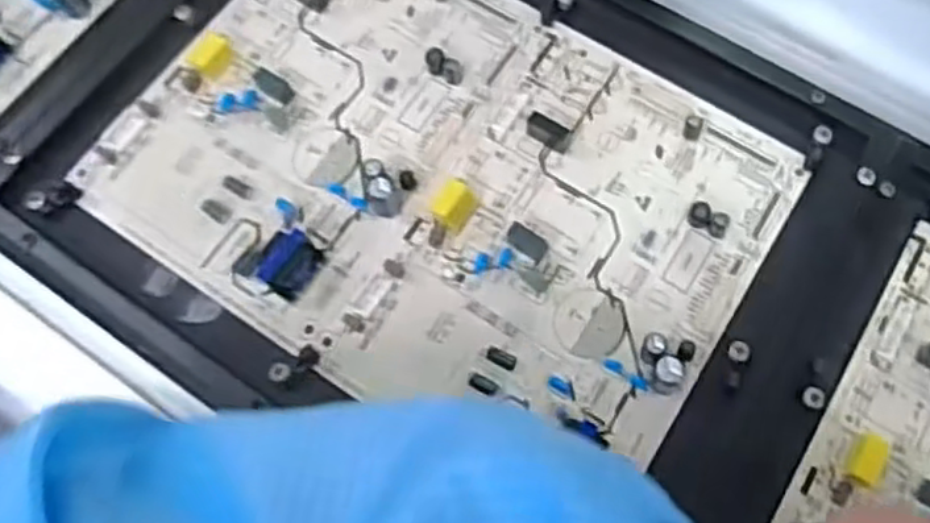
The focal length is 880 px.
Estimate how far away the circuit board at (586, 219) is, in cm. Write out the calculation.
Edge pixels: (330, 247), (773, 243)
Physical size ≈ 19.5 cm
Size in pixels = √((773 − 330)² + (247 − 243)²) = 443 px
Distance from the camera = focal length × physical size ÷ size in pixels = 880 × 19.5 ÷ 443 = 38.7 cm
